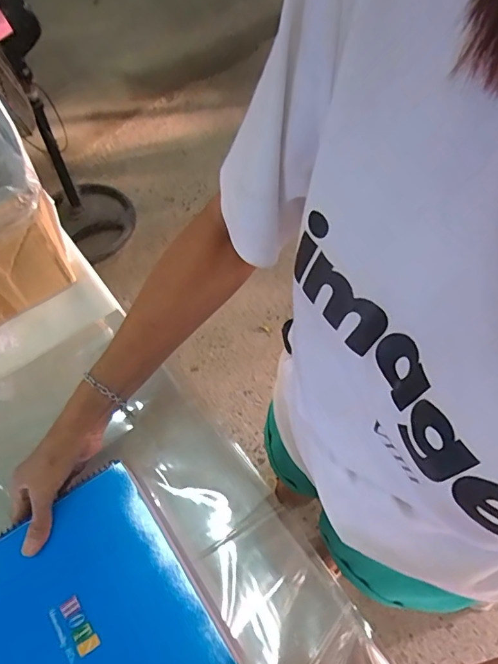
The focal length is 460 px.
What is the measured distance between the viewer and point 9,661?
1.139 ft

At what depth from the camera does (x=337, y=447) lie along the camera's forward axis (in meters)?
0.384

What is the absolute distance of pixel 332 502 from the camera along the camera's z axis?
1.355 ft

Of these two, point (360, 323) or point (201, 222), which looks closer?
point (360, 323)

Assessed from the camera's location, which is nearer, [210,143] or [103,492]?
[103,492]

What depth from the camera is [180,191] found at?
1.695 metres

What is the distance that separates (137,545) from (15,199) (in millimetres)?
363

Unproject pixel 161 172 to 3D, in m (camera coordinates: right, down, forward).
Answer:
(-0.339, -0.589, 1.725)

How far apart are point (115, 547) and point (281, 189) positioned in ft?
1.100

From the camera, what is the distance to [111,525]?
0.403 meters

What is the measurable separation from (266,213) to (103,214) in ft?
4.687

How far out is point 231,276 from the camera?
419 millimetres

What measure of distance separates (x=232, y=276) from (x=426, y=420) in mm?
222

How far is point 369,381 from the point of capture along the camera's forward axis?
0.288 m

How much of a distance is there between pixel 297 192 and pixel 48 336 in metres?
0.376

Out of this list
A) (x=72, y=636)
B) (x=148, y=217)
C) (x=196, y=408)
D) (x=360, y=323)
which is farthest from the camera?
(x=148, y=217)

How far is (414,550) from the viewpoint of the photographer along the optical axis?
0.383m

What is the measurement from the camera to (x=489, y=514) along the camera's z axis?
0.775 feet

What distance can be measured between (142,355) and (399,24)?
0.295 metres

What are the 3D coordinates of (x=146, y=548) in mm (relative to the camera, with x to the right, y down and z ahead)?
(-95, 200, 400)

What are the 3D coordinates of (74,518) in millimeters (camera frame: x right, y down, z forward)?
(-163, 174, 397)

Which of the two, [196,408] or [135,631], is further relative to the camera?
[196,408]

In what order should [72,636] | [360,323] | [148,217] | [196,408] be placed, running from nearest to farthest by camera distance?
[360,323]
[72,636]
[196,408]
[148,217]
